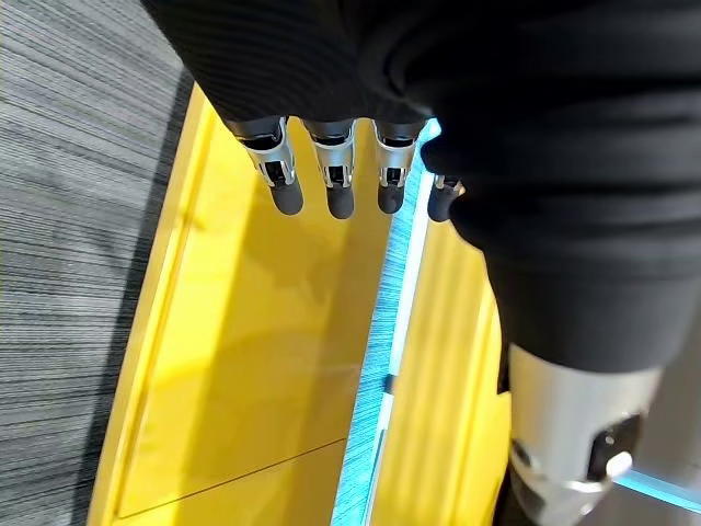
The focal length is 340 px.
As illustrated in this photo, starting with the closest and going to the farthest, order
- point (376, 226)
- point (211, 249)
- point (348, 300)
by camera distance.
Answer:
point (211, 249), point (348, 300), point (376, 226)

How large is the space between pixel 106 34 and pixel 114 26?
0.058 feet

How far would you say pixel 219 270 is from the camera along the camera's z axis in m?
0.414

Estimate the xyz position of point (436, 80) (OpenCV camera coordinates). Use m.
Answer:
(0.012, -0.031, 0.053)

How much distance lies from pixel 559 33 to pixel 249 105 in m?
0.072

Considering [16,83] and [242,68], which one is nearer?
[242,68]

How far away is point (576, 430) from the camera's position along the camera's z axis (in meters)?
0.065

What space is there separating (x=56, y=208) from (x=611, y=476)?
1.959 feet

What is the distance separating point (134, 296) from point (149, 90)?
1.035 ft

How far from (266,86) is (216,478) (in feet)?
1.673

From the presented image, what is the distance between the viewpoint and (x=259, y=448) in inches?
20.18

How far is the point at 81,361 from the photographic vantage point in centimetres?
48.6

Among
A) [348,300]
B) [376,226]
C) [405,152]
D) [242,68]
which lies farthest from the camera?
[376,226]

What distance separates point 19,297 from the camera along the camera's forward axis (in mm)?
424

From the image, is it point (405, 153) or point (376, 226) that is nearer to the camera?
point (405, 153)

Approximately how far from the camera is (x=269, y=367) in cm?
50.8

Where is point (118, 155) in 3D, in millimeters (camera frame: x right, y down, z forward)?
(-346, -185, 498)

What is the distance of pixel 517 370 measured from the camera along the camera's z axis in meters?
0.069

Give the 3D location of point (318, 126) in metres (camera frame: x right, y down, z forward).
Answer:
(-0.014, -0.055, 0.120)

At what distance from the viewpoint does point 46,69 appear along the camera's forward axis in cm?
42.1

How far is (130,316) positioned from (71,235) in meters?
0.140

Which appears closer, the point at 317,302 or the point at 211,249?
the point at 211,249

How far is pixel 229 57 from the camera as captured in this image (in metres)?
0.072
